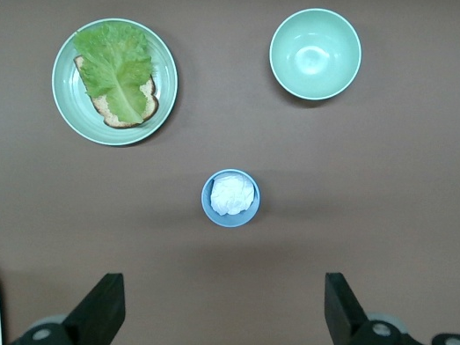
**Suppose the planner mirrors the frame horizontally. Which side, left or right, holds the lettuce leaf?**
right

**If a plate must go to the left of both the lettuce leaf and the blue cup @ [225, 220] in the image, which one must it go beside, the blue cup or the lettuce leaf?**
the lettuce leaf

